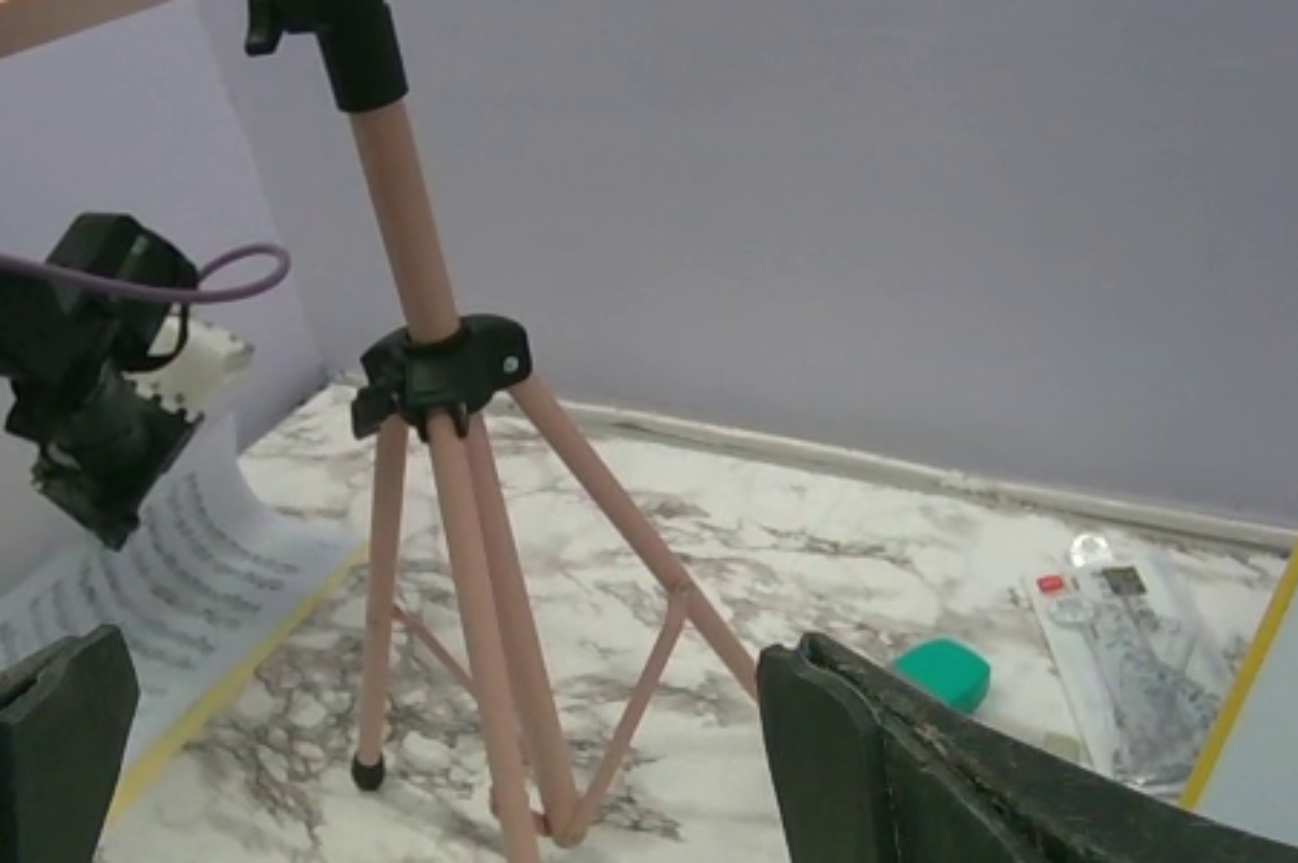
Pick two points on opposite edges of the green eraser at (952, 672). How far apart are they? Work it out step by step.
Physical span ≈ 4.4 cm
Endpoints: (914, 647), (985, 695)
Span in pixels = √((985 - 914)² + (695 - 647)²) = 86 px
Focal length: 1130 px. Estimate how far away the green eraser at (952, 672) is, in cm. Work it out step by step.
Depth = focal length × physical span / span in pixels = 1130 × 4.4 / 86 = 57.8 cm
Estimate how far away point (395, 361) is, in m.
0.41
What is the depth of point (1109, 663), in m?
0.61
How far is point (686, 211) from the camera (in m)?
0.80
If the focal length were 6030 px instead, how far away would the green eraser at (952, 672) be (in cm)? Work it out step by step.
Depth = focal length × physical span / span in pixels = 6030 × 4.4 / 86 = 308.5 cm
